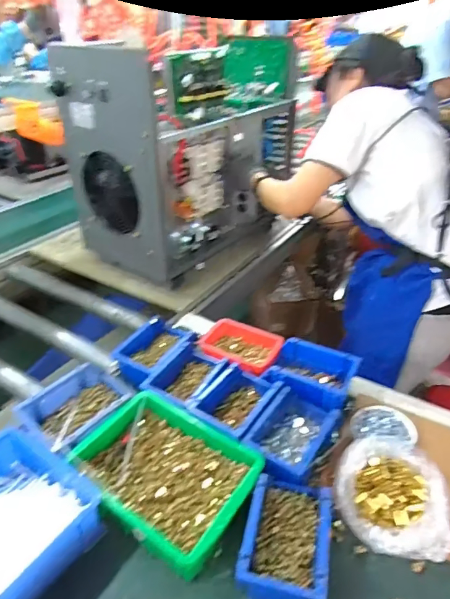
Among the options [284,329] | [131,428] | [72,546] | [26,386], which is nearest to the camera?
[72,546]

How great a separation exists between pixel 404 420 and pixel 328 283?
1202 millimetres

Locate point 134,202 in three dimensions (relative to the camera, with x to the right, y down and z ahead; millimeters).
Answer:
(-217, -231, 1038)

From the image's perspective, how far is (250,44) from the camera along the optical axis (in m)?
1.331

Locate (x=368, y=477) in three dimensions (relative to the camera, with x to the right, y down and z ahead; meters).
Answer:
(0.218, 0.270, 0.660)

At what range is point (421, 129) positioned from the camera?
90.8 cm

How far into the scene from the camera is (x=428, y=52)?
1.867 metres

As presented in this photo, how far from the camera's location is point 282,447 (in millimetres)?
711

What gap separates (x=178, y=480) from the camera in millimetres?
659

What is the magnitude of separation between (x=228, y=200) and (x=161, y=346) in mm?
598

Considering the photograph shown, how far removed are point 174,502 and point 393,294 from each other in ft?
2.047

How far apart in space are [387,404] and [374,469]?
14.7 centimetres

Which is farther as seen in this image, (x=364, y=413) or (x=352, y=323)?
(x=352, y=323)

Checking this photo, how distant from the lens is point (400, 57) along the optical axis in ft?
3.474

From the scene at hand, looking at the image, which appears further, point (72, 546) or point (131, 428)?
point (131, 428)

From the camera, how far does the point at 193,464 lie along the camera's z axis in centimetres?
67.5

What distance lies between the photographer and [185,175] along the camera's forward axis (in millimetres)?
1087

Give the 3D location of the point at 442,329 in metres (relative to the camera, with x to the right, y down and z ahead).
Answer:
(0.471, 0.065, 0.942)

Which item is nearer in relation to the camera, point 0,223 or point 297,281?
point 0,223

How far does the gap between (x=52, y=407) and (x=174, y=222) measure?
598 mm

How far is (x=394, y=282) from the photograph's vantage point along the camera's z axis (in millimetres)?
940

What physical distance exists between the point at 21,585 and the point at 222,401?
1.305 ft

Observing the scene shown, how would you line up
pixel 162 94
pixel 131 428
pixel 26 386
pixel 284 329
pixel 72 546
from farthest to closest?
1. pixel 284 329
2. pixel 162 94
3. pixel 26 386
4. pixel 131 428
5. pixel 72 546
